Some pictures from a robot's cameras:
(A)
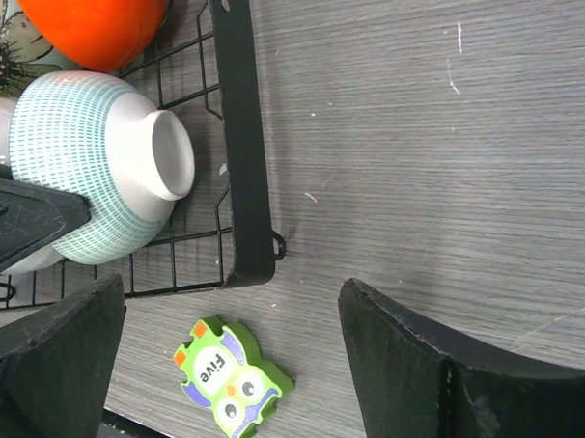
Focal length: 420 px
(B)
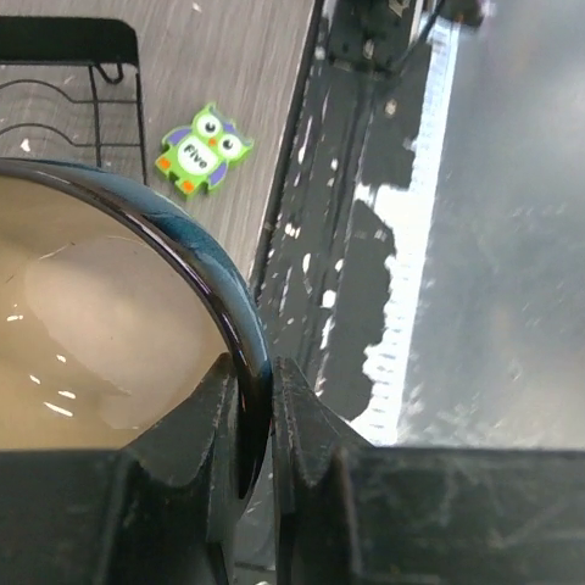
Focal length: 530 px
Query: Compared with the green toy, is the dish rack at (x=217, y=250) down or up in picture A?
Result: up
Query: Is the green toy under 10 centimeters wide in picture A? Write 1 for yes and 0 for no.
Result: 1
